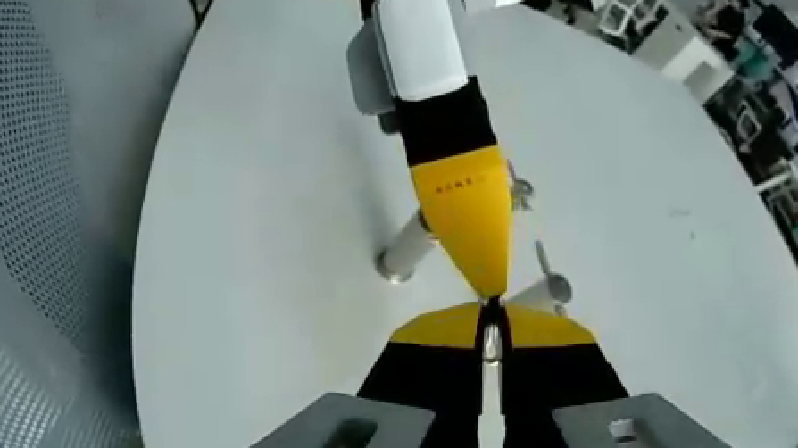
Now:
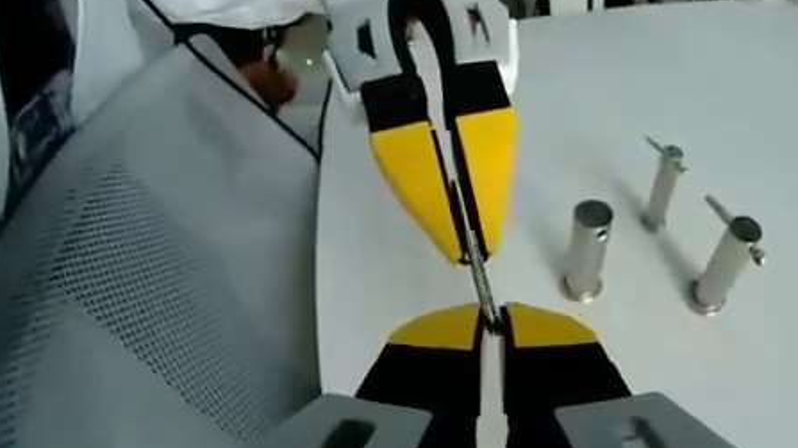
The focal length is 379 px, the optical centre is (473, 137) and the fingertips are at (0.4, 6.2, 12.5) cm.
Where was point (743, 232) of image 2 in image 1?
[555, 290]
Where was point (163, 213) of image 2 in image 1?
[33, 40]
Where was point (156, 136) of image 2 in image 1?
out of view
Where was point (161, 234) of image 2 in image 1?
[24, 67]
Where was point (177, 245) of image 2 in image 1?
[37, 76]
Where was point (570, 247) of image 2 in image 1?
[400, 232]
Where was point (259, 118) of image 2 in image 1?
out of view
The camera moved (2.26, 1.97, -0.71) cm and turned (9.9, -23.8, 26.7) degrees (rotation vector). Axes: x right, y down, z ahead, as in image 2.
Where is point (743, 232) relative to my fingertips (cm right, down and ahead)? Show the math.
In image 1: (555, 290)
Lens distortion: too large to triangulate
Depth ≈ 14.3 cm
Right of the camera ≈ 12.9 cm
Down from the camera ≈ 4.5 cm
From the fingertips = (right, down, depth) - fingertips = (12.9, 4.5, 14.3) - (0.4, 6.2, 12.5) = (12.5, -1.7, 1.8) cm
Between the fingers? no
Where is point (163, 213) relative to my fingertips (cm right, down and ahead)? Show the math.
In image 1: (33, 40)
Lens distortion: too large to triangulate
Depth ≈ 16.9 cm
Right of the camera ≈ -18.9 cm
Down from the camera ≈ 4.6 cm
From the fingertips = (right, down, depth) - fingertips = (-18.9, 4.6, 16.9) - (0.4, 6.2, 12.5) = (-19.3, -1.6, 4.4) cm
Between the fingers? no
